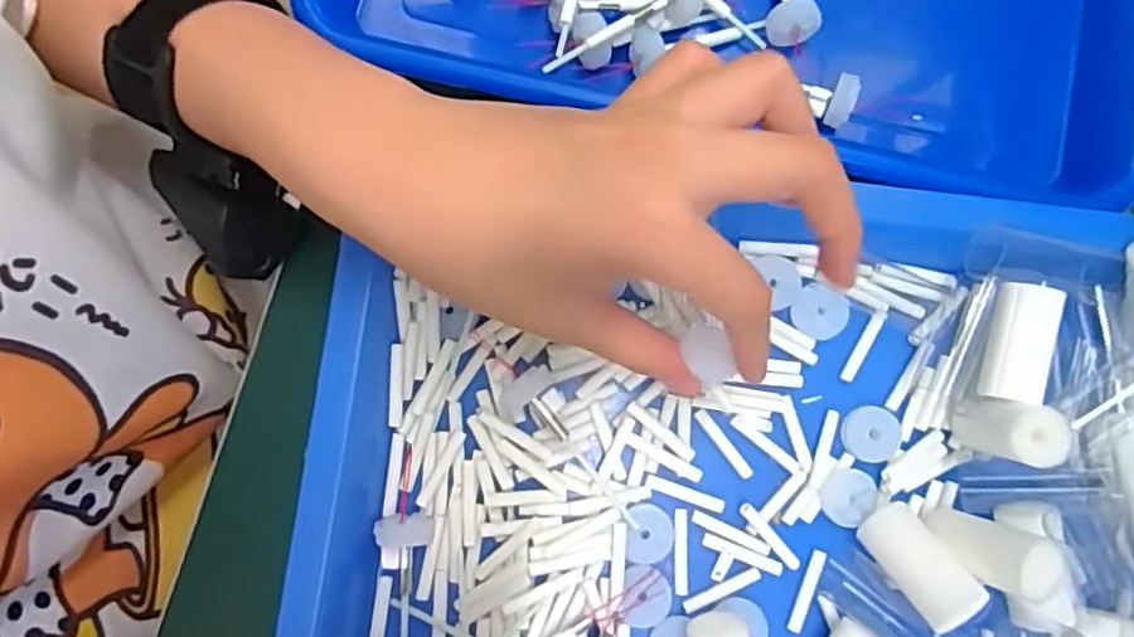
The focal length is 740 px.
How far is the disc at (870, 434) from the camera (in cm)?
27.9
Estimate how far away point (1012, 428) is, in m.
0.252
